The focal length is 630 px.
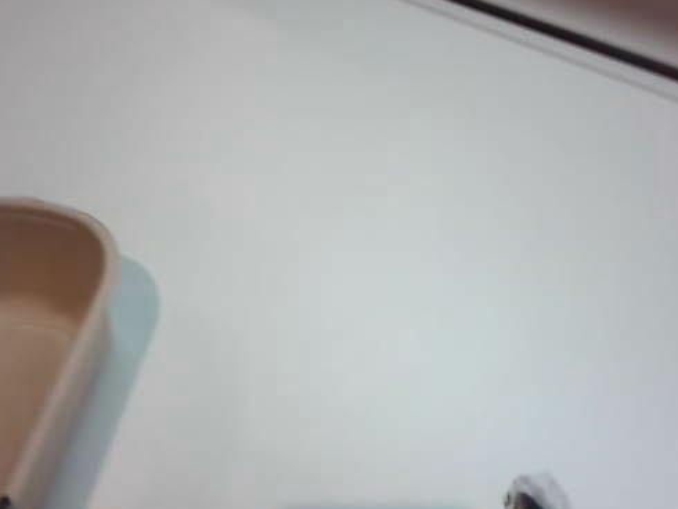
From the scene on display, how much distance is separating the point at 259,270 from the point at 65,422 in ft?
0.342

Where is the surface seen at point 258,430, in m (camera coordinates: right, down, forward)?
(-0.031, 0.068, 0.242)

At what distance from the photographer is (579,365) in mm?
252

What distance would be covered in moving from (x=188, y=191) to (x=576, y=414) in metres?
0.211

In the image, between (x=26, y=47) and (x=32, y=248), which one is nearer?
(x=32, y=248)

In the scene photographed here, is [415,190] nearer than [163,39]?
Yes

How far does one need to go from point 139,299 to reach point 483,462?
163 mm

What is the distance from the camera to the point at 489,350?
0.258 metres

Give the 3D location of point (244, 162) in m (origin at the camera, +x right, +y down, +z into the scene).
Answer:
(-0.051, -0.049, 0.338)

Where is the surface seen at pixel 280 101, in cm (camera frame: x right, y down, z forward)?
(-3.4, -8.9, 36.8)

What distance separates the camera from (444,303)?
0.898 feet

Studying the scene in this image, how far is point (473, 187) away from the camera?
0.316m

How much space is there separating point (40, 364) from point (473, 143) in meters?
0.235

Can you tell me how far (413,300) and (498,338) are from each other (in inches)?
1.54

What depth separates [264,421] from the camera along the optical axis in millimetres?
244

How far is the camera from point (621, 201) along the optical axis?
304 millimetres

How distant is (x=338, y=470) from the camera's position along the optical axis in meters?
0.230

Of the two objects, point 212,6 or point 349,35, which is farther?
point 212,6

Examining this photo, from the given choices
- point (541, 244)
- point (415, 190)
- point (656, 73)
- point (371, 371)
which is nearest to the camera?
point (371, 371)

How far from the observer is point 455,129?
0.344m

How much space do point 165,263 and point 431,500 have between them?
0.160 m

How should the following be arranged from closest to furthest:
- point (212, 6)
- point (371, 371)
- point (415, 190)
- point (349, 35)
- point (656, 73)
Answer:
point (371, 371)
point (415, 190)
point (656, 73)
point (349, 35)
point (212, 6)

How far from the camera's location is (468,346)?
0.260 meters
